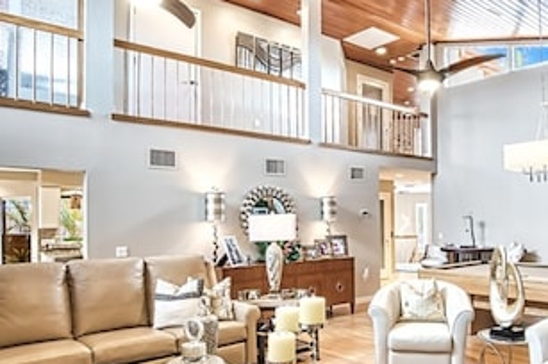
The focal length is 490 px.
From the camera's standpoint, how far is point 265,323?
15.5 ft

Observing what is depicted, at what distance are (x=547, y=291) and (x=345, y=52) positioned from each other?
20.7ft

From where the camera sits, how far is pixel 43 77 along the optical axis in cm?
632

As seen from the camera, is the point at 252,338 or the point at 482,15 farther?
the point at 482,15

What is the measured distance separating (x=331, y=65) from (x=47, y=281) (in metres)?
5.84

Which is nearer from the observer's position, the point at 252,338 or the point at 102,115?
the point at 252,338

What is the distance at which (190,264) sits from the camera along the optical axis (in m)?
4.57

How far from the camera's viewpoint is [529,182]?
23.2 feet

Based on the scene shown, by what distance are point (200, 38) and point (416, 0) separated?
307cm

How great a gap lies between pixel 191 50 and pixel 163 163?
2.19m

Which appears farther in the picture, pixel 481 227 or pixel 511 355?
pixel 481 227

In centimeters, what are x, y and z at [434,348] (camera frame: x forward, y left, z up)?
(369, -128, -134)

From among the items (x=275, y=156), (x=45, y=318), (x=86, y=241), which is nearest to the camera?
(x=45, y=318)

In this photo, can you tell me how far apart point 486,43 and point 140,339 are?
615cm

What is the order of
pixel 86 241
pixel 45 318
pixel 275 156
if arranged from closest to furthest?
pixel 45 318
pixel 86 241
pixel 275 156

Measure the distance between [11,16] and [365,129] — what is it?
5530 mm

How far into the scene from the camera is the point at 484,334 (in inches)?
135

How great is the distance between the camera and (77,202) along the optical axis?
9.34 m

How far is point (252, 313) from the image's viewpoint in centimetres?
428

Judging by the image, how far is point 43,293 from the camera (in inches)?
155

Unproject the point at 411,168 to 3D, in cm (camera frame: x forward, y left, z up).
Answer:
(814, -236, 22)

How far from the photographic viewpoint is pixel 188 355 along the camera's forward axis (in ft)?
9.09

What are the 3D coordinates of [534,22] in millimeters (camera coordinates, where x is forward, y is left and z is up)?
(5779, -3231, 1983)
